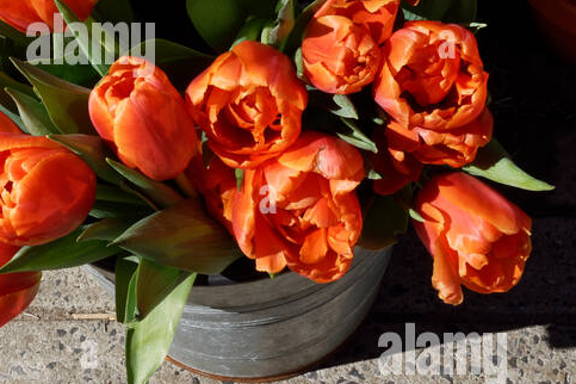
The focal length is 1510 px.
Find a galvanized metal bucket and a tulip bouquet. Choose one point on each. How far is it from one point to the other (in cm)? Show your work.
Galvanized metal bucket: at (272, 322), depth ≈ 94.9 cm
Tulip bouquet: at (138, 101), depth ≈ 72.8 cm
Offset in the image plane ≈ 16.6 cm
Depth offset = 94.9 - 72.8 = 22.1 cm
Total distance = sqrt(offset in the image plane^2 + depth offset^2) = sqrt(16.6^2 + 22.1^2) = 27.6 cm
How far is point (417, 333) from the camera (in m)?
1.087
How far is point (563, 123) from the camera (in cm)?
116.4
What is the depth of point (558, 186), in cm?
113.8
